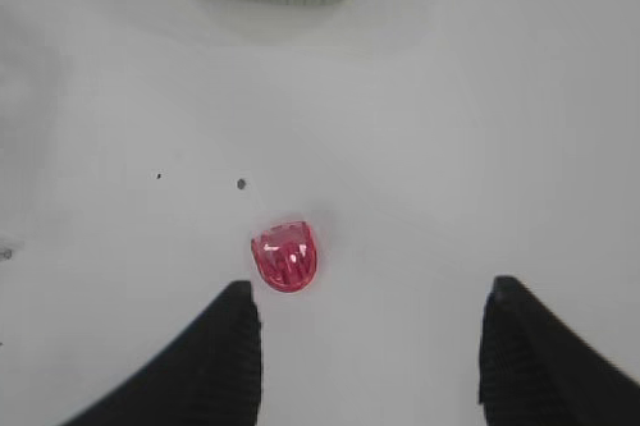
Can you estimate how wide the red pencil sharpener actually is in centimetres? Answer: roughly 3.7 cm
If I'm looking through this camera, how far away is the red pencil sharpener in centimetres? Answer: roughly 37.9 cm
